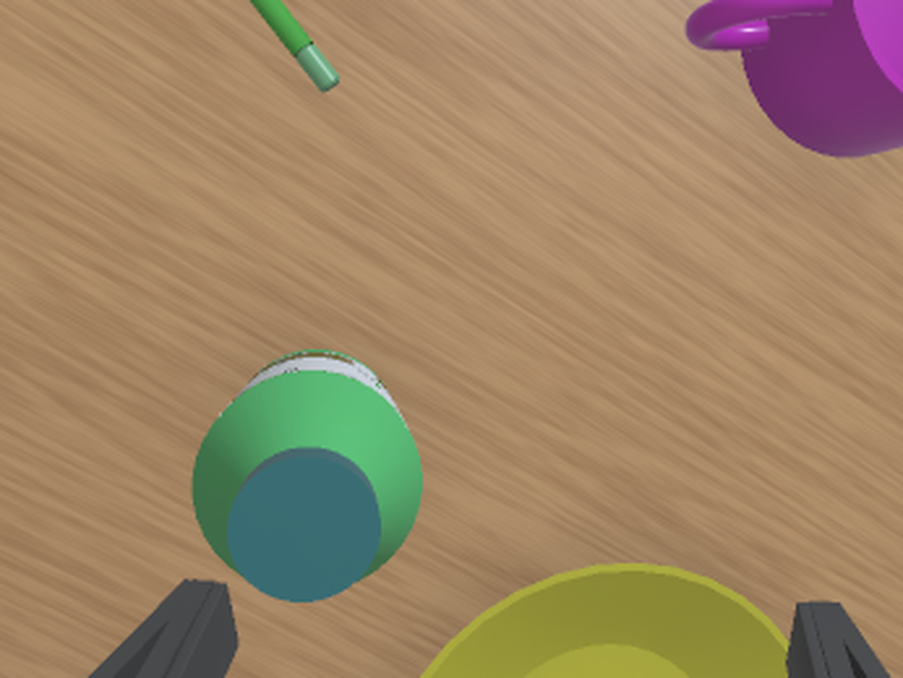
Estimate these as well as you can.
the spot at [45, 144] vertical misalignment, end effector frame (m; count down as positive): -0.015
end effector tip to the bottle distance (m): 0.066
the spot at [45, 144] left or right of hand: left
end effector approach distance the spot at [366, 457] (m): 0.072
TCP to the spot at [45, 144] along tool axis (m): 0.194
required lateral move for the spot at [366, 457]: left
